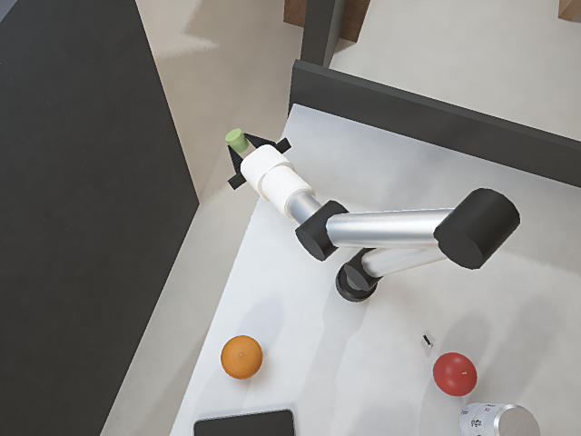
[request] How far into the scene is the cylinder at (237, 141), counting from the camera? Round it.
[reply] ~76 cm
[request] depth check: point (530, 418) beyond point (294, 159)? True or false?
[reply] false
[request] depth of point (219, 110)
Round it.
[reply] ~188 cm
